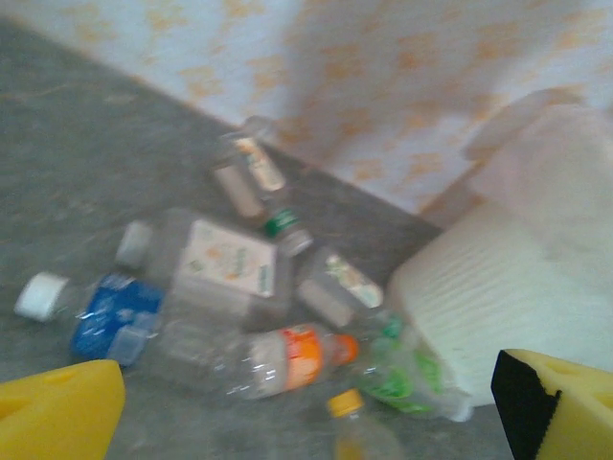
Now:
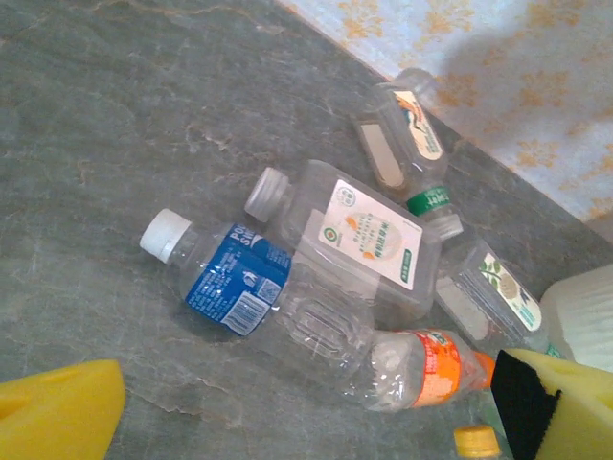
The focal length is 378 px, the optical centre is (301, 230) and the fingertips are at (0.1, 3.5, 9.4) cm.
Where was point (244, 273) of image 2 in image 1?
[117, 313]
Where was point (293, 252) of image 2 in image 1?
[165, 286]
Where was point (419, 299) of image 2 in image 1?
[278, 303]
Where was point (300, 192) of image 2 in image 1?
[163, 237]
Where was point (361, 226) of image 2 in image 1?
[221, 255]
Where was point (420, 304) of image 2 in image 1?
[279, 306]
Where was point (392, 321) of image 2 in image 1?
[259, 325]
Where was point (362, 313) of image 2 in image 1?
[230, 324]
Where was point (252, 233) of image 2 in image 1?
[124, 278]
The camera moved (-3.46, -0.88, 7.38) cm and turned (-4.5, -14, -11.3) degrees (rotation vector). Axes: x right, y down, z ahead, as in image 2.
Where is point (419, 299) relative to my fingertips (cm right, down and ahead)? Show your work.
Match in image 1: (278, 303)
Lens distortion: small
With the camera's turn undone = (278, 303) rotated by (4.5, 14, 11.3) degrees = (359, 277)
Shift in x = 359 − 419 = -60 px
Pixels from centre = 359 − 301 = 58 px
Depth = (focal length × move right − pixels from centre × move ahead) ÷ shift = (378 × (-3.46) − 58 × 7.38) ÷ (-60) = (-1307.88 − 428.04) ÷ (-60) = -1735.92 ÷ (-60) = 28.9 cm
Right of the camera = (x − centre x) × depth ÷ focal length = (419 − 301) × 28.9 ÷ 378 = 9.0 cm
Down from the camera = (y − centre y) × depth ÷ focal length = (299 − 230) × 28.9 ÷ 378 = 5.3 cm
Offset = (right, down, depth) − fingertips = (9.0, 5.3, 28.9) − (0.1, 3.5, 9.4) = (8.9, 1.8, 19.5) cm
Would the fingertips close on that exact spot? no
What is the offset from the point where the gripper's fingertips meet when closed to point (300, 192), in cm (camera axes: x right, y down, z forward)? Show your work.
Match in image 1: (163, 237)
Lens distortion: small
With the camera's turn undone = (163, 237) rotated by (4.5, 14, 11.3) degrees = (264, 191)
Shift in x = 264 − 300 = -36 px
Pixels from centre = 264 − 301 = -37 px
Depth = (focal length × move right − pixels from centre × move ahead) ÷ shift = (378 × (-3.46) − (-37) × 7.38) ÷ (-36) = (-1307.88 − (-273.06)) ÷ (-36) = -1034.82 ÷ (-36) = 28.7 cm
Right of the camera = (x − centre x) × depth ÷ focal length = (300 − 301) × 28.7 ÷ 378 = -0.1 cm
Down from the camera = (y − centre y) × depth ÷ focal length = (192 − 230) × 28.7 ÷ 378 = -2.9 cm
Offset = (right, down, depth) − fingertips = (-0.1, -2.9, 28.7) − (0.1, 3.5, 9.4) = (-0.2, -6.4, 19.3) cm
Would the fingertips close on that exact spot? no
